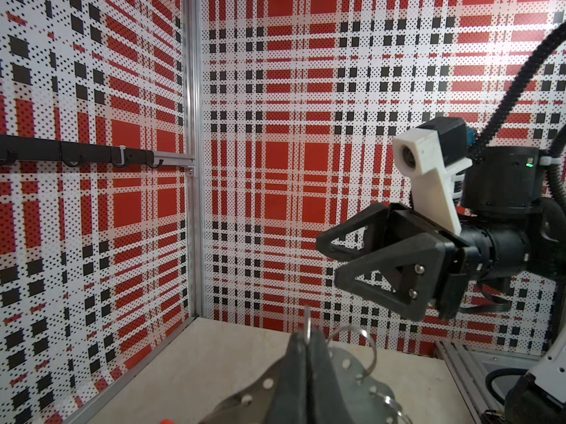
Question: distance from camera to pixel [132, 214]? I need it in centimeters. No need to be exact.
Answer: 59 centimeters

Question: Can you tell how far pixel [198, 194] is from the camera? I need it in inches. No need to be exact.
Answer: 30 inches

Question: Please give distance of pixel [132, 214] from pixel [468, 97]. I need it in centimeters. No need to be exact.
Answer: 84 centimeters

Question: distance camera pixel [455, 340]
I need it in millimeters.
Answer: 628 millimeters

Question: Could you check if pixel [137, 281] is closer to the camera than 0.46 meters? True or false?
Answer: False

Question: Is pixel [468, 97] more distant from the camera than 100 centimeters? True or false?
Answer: False

